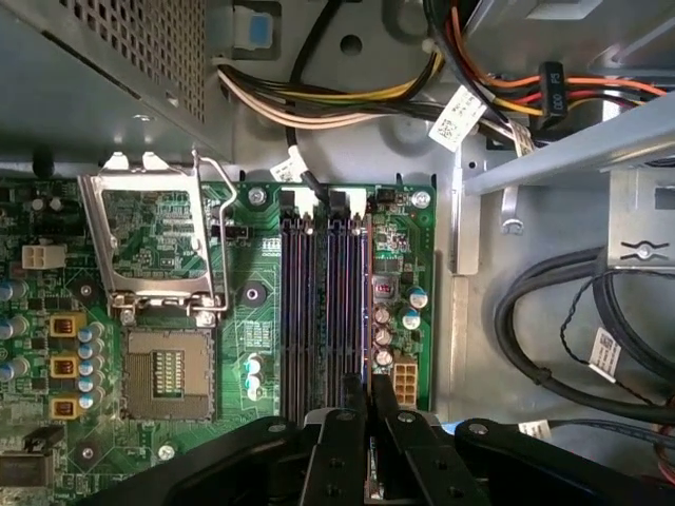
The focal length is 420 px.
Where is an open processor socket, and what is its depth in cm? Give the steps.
Pixel: (162, 368)
Endpoints: (124, 374), (213, 374)
Size in pixels = 213 − 124 = 89 px
Real size ≈ 4.0 cm
Depth = focal length × real size ÷ size in pixels = 420 × 4.0 ÷ 89 = 18.9 cm
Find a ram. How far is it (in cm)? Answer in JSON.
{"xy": [365, 306], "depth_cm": 18.0}
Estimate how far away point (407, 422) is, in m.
0.114
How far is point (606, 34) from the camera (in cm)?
14.0
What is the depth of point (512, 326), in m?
0.200
